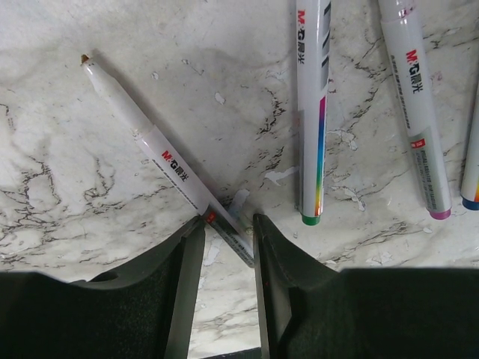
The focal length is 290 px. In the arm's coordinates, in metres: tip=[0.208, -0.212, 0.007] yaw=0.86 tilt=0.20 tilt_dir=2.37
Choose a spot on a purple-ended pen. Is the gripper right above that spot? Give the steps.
Purple-ended pen: at (415, 112)
Where the gripper would land: (228, 219)
Gap right in the picture ≈ 0.068 m
Gap up in the picture ≈ 0.064 m
Picture right, in the arm's axes = (cos(yaw), sin(yaw)) = (cos(0.86), sin(0.86)) = (0.652, 0.758)
Picture up, in the arm's axes = (-sin(yaw), cos(yaw)) = (-0.758, 0.652)
Move = gap right × picture right + gap up × picture up = 0.068 × (0.652, 0.758) + 0.064 × (-0.758, 0.652) = (-0.004, 0.093) m
New position = tip + move = (0.208, -0.212) + (-0.004, 0.093) = (0.204, -0.119) m
Distance to move = √((-0.004)² + 0.093²) = 0.093 m
Lined up (within 0.02 m)? 0.093 ≥ 0.02, so no
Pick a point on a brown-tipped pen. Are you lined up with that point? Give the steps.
Brown-tipped pen: at (161, 153)
Where the gripper would land: (228, 219)
Gap right in the picture ≈ -0.024 m
Gap up in the picture ≈ 0.045 m
Picture right, in the arm's axes = (cos(yaw), sin(yaw)) = (cos(0.86), sin(0.86)) = (0.652, 0.758)
Picture up, in the arm's axes = (-sin(yaw), cos(yaw)) = (-0.758, 0.652)
Move = gap right × picture right + gap up × picture up = -0.024 × (0.652, 0.758) + 0.045 × (-0.758, 0.652) = (-0.050, 0.011) m
New position = tip + move = (0.208, -0.212) + (-0.050, 0.011) = (0.158, -0.201) m
Distance to move = √((-0.050)² + 0.011²) = 0.051 m
Lined up (within 0.02 m)? 0.051 ≥ 0.02, so no
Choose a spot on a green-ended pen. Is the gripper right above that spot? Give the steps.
Green-ended pen: at (310, 112)
Where the gripper would land: (228, 219)
Gap right in the picture ≈ 0.031 m
Gap up in the picture ≈ 0.064 m
Picture right, in the arm's axes = (cos(yaw), sin(yaw)) = (cos(0.86), sin(0.86)) = (0.652, 0.758)
Picture up, in the arm's axes = (-sin(yaw), cos(yaw)) = (-0.758, 0.652)
Move = gap right × picture right + gap up × picture up = 0.031 × (0.652, 0.758) + 0.064 × (-0.758, 0.652) = (-0.028, 0.065) m
New position = tip + move = (0.208, -0.212) + (-0.028, 0.065) = (0.180, -0.147) m
Distance to move = √((-0.028)² + 0.065²) = 0.071 m
Lined up (within 0.02 m)? 0.071 ≥ 0.02, so no
